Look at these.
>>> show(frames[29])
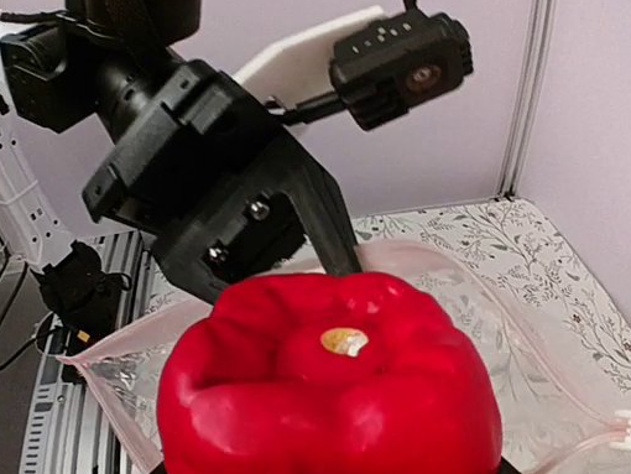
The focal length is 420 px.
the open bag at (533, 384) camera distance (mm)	457
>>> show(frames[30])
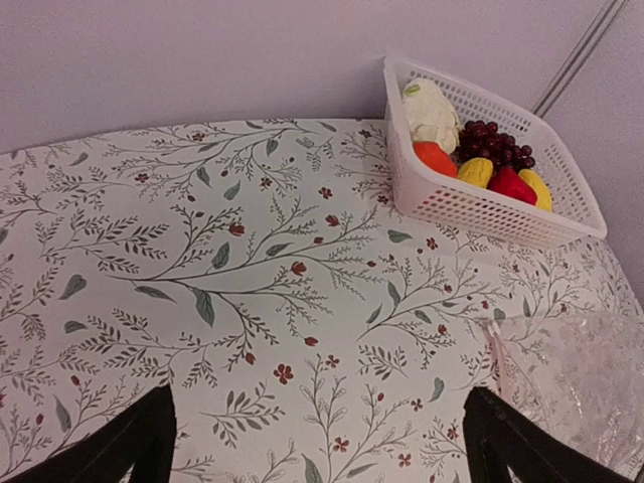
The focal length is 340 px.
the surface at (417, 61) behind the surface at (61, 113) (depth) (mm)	145
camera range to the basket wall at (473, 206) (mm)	357
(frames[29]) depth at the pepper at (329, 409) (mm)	67
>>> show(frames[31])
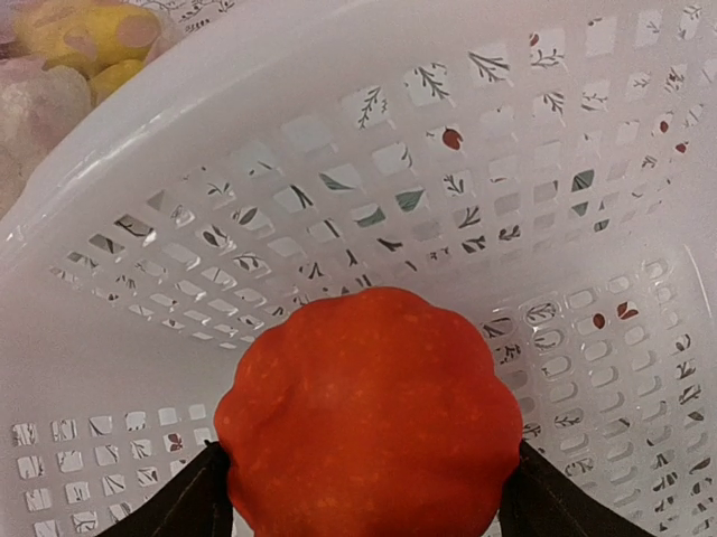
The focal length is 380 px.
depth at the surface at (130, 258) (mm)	78
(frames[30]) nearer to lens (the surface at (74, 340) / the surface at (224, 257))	surface at (74, 340)
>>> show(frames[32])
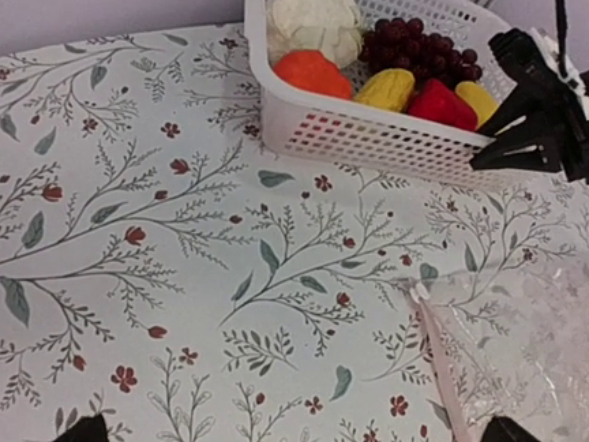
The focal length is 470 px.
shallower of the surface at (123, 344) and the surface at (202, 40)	surface at (123, 344)
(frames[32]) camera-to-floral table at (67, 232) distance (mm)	309
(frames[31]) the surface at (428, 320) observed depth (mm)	85
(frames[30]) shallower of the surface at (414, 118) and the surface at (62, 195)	surface at (62, 195)
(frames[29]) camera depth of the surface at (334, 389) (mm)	71
